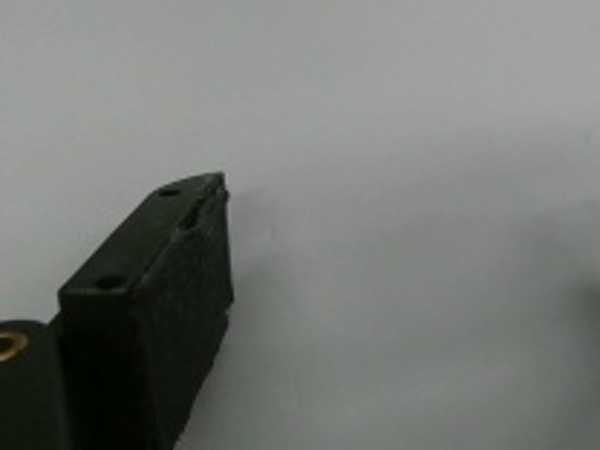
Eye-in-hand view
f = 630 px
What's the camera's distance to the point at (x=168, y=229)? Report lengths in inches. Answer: around 3.1in
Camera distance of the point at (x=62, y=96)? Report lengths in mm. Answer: around 142mm
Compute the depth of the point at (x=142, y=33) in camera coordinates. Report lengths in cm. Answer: around 14.8cm
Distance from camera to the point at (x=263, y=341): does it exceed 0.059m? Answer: yep
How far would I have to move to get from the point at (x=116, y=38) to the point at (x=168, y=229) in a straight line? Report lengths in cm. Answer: around 8.5cm
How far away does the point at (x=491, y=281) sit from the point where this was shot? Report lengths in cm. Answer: around 11.3cm
